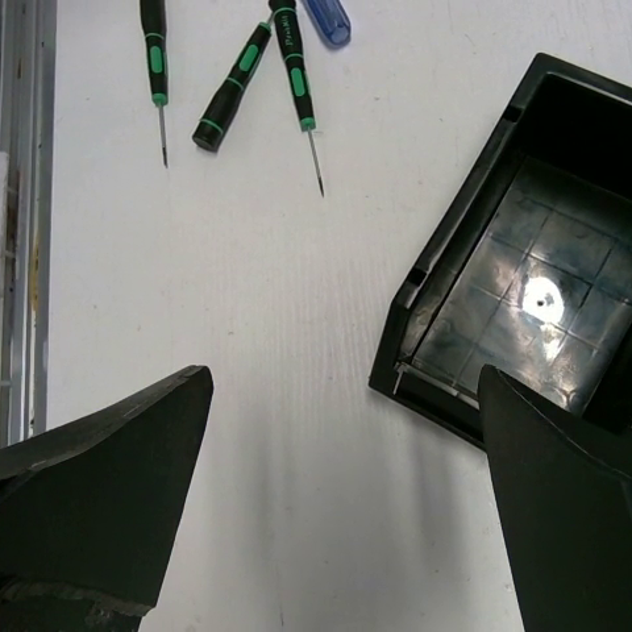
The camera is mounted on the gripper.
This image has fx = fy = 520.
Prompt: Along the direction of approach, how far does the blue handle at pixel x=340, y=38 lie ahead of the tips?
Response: About 11.4 inches

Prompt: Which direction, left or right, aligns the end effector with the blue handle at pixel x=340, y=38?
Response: Left

